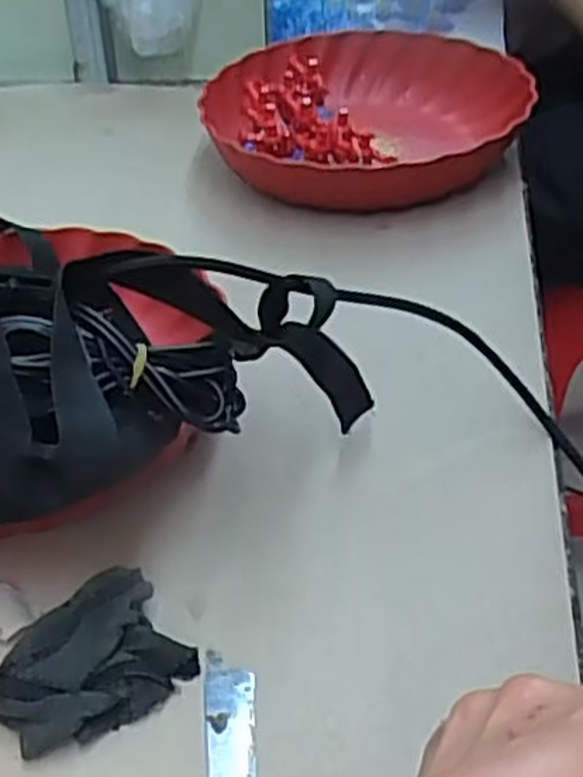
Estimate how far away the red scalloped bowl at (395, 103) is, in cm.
74.2
